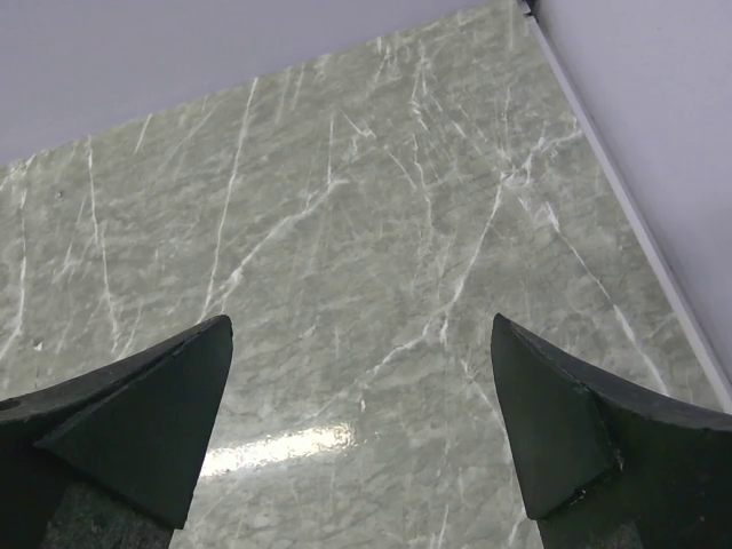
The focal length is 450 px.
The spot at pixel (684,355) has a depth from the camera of 0.339 m.
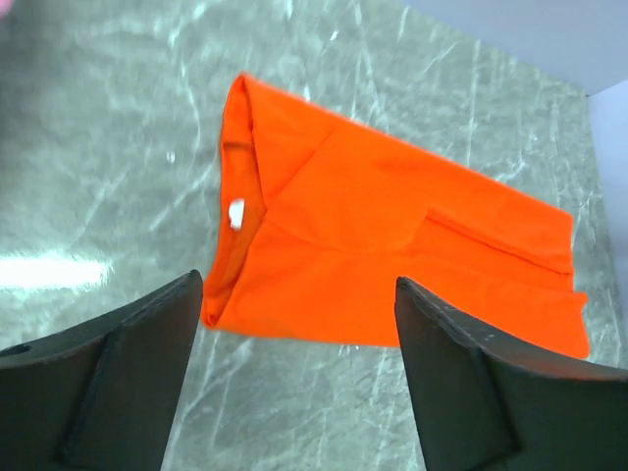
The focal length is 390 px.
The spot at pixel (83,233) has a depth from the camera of 0.292 m.
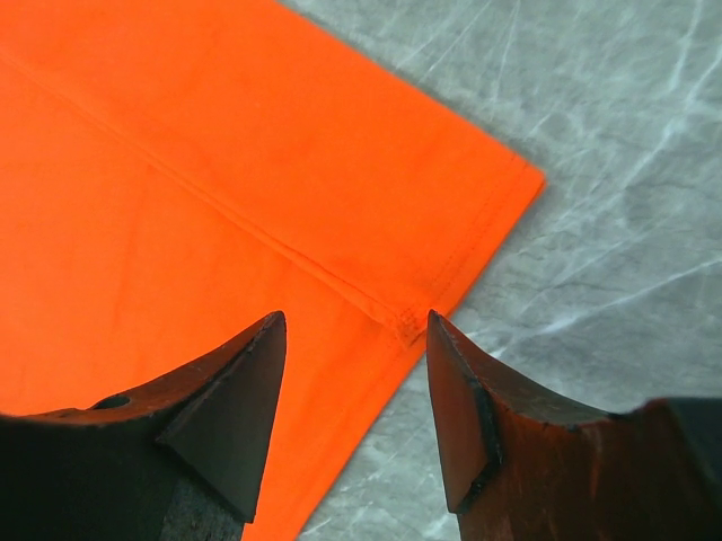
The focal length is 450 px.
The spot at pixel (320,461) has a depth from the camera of 0.250 m.
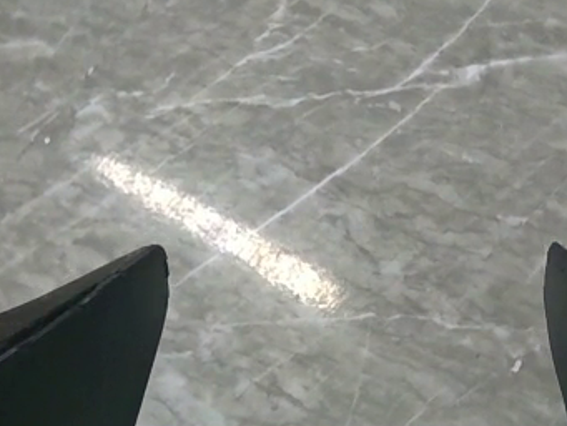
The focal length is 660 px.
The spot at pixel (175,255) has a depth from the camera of 0.409 m.
